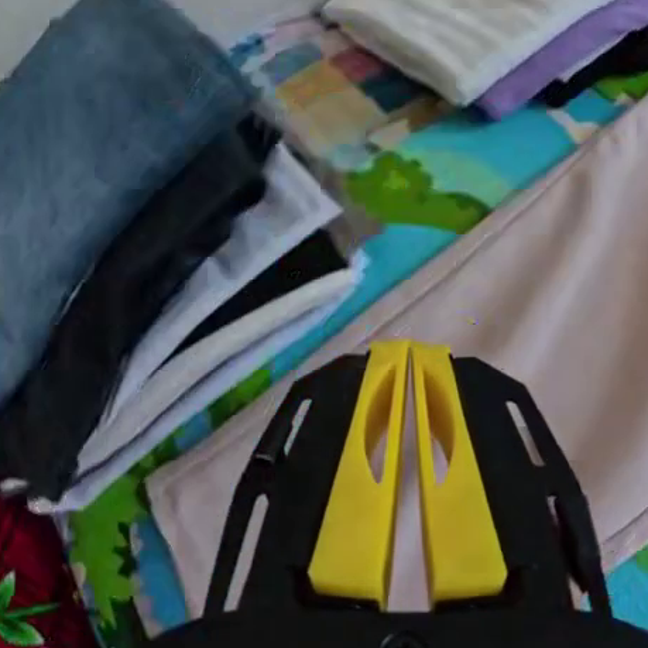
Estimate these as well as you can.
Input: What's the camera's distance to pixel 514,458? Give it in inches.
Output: 2.9 in
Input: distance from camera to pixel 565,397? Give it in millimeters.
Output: 263 mm
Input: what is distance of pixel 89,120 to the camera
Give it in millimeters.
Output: 230 mm
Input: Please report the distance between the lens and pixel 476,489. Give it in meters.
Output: 0.070 m
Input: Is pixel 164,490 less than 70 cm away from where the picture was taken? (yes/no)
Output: yes
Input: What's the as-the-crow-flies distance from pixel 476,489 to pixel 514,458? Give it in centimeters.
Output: 1.2 cm
